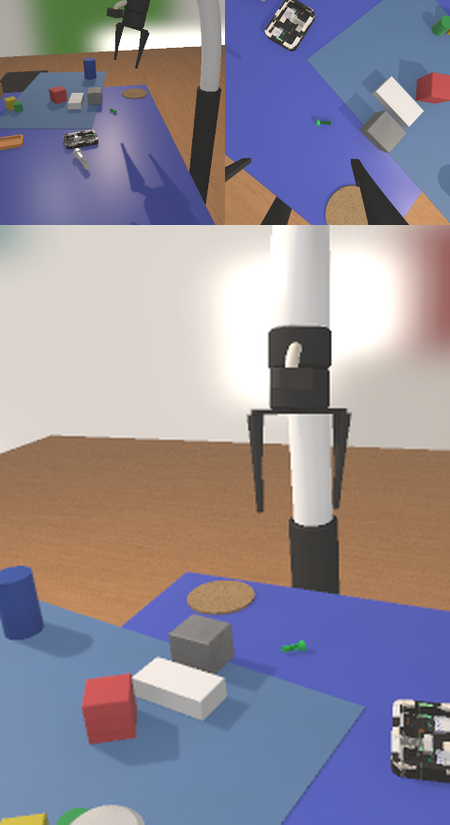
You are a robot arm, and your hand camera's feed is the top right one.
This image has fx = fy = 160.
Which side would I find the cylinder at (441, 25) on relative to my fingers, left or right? Right, no doubt.
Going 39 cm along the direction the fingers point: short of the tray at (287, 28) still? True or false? false
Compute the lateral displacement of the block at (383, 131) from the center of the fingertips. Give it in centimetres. Should be 11.8 cm right.
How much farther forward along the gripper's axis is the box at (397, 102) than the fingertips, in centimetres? Still 17.5 cm.
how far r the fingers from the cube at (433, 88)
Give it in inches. Roughly 11.2 in.
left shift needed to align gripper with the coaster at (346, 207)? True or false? false
